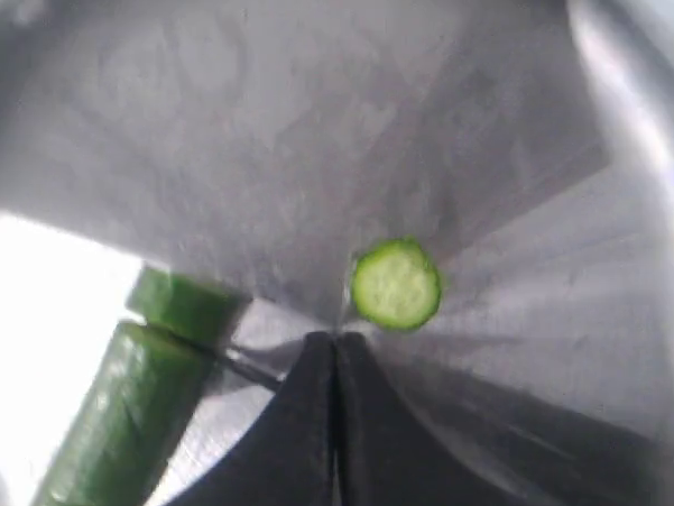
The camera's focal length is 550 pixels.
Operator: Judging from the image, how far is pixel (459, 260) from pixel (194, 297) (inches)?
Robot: 3.4in
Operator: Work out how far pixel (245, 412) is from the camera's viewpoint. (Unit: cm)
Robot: 17.5cm
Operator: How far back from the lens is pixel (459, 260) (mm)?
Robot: 182mm
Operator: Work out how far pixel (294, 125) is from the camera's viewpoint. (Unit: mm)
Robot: 183mm
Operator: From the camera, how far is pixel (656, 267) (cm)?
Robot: 18.6cm
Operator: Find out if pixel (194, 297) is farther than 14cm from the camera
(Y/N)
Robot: Y
